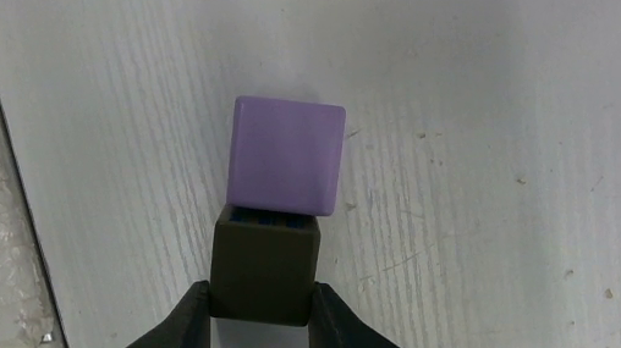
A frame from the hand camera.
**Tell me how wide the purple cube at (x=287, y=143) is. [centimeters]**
Roughly 2.9 cm

